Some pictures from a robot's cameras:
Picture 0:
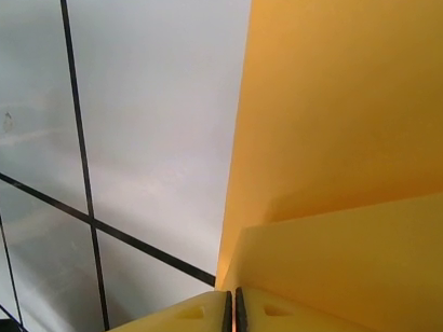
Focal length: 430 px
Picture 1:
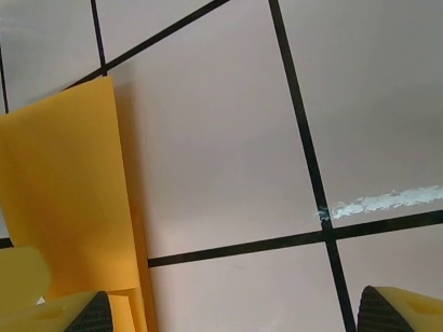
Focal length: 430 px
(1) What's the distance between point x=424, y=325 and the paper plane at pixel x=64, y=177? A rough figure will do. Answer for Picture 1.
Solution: about 18 centimeters
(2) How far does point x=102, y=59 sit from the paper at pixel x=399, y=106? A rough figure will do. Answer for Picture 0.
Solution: about 9 centimeters
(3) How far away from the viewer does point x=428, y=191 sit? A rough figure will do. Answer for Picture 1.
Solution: about 13 centimeters
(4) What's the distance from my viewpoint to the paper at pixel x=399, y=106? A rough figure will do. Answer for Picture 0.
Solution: about 7 centimeters
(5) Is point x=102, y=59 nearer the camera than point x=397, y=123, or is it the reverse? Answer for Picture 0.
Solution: point x=397, y=123
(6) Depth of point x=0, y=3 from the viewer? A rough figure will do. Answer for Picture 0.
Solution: about 17 centimeters
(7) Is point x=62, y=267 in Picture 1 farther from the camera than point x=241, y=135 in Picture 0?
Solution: yes
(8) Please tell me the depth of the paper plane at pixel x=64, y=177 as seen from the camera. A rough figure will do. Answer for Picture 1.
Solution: about 22 centimeters
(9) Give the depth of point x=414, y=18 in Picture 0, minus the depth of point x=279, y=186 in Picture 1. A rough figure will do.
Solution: -9 centimeters
